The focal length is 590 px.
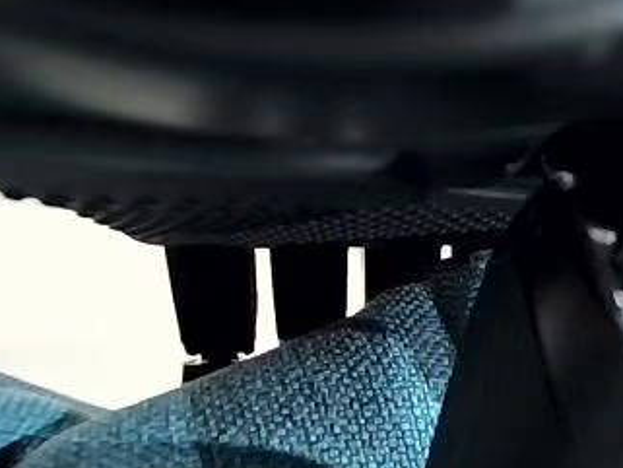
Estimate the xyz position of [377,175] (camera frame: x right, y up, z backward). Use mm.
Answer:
(8, 7, -72)

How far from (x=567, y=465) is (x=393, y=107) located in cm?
4.4

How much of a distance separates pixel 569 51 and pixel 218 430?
0.198 feet

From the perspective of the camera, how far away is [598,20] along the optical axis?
54mm

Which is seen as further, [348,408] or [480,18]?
[348,408]

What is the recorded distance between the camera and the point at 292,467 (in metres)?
0.075

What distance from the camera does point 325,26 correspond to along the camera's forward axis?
5.8 centimetres

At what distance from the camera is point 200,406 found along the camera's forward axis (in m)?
0.078

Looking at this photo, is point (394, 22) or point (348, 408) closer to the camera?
point (394, 22)

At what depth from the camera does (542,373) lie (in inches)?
2.55

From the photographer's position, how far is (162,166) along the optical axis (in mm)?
69

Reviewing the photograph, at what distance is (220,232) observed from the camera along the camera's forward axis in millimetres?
85

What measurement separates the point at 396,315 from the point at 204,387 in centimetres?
2.9

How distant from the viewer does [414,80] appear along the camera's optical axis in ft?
0.198

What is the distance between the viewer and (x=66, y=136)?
2.65 inches

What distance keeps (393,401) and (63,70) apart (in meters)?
0.055

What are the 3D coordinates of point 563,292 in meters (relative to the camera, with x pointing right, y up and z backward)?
(0.029, -0.007, -0.064)

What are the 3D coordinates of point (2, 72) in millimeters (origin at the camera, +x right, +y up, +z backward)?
(-30, 15, -64)
